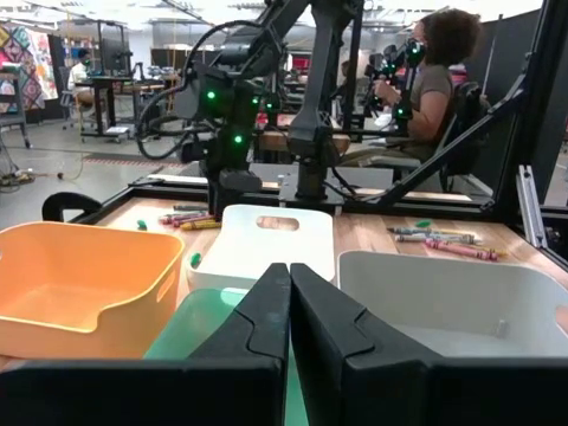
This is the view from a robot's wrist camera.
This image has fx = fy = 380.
depth check: the orange bin at (53,284) vs the point at (90,205), which is farther
a) the point at (90,205)
b) the orange bin at (53,284)
a)
the point at (27,45) vs the point at (407,186), which is further away
a) the point at (27,45)
b) the point at (407,186)
a)
Please determine how far apart the point at (378,32) and the orange bin at (53,284) are.
a) 173.2 in
b) 91.5 in
c) 48.4 in
a)
Say the depth of the point at (378,32).
a) 163.0 in
b) 86.0 in
a)
What is the distance between the camera and the point at (314,259)?
a) 19.9 in
b) 28.8 in
a)
Under 30 in from the camera, the point at (432,103)?
a) No
b) Yes
a)
